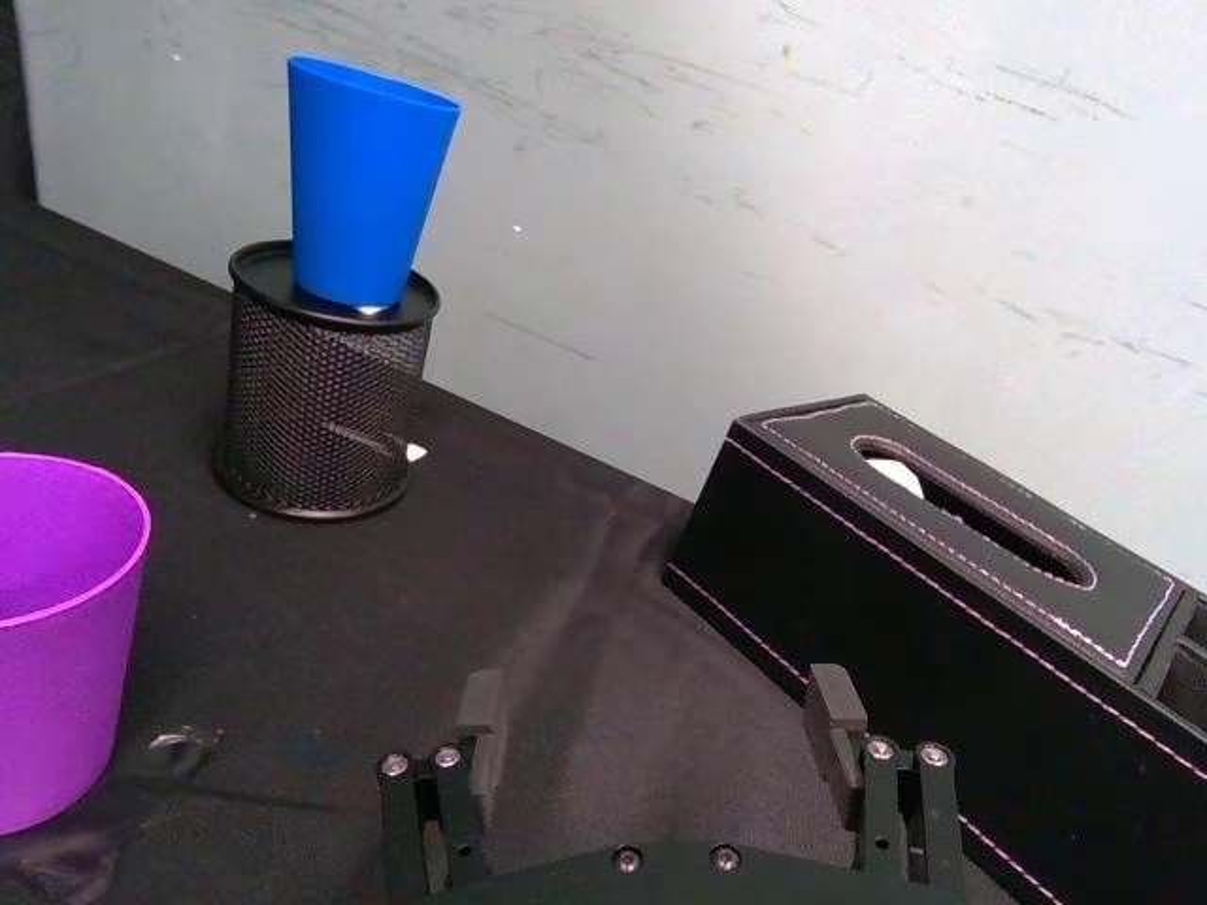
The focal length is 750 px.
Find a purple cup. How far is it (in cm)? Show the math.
Location: (72, 519)
Endpoints: (75, 462), (75, 802)
Apparent size = 802 - 462 = 340 px
True size ~ 9.0 cm
Depth = focal length * true size / apparent size = 750 * 9.0 / 340 = 19.9 cm
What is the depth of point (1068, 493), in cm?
62.3
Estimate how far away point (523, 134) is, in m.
0.668
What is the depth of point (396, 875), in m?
0.121
